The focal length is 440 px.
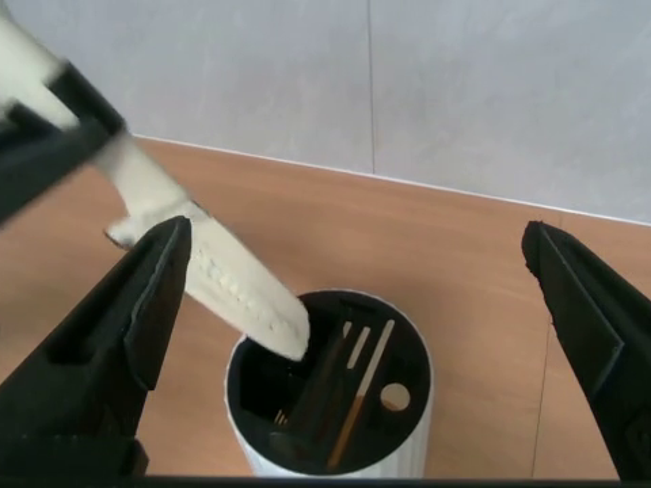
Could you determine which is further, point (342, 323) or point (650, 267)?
point (650, 267)

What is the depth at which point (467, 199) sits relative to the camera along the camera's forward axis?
75.8 cm

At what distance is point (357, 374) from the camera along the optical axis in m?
0.313

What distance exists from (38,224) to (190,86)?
40.4cm

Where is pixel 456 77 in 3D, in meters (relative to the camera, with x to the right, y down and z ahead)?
(0.190, -0.242, 0.639)

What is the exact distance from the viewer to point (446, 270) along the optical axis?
657 millimetres

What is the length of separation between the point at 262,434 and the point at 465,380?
31.3 cm

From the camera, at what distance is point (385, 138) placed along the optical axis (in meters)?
0.761

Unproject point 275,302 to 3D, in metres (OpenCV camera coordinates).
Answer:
(-0.031, 0.037, 0.280)

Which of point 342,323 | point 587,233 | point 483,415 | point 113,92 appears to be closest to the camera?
point 342,323

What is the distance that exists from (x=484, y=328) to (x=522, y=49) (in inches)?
14.62

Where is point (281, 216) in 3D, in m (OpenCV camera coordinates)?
(-0.080, -0.050, 0.800)

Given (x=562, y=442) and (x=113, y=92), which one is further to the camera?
(x=113, y=92)

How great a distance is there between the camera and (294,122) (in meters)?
0.818

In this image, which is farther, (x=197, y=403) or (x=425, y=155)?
(x=425, y=155)

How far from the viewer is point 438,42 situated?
618 mm

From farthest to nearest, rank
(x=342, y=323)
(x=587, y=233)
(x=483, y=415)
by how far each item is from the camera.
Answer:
(x=587, y=233)
(x=483, y=415)
(x=342, y=323)

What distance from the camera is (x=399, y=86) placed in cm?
68.5

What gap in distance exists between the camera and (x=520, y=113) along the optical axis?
63.6cm

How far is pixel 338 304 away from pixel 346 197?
1.575 feet

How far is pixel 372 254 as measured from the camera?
0.702 m

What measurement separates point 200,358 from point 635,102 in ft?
2.159

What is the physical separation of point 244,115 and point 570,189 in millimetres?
589
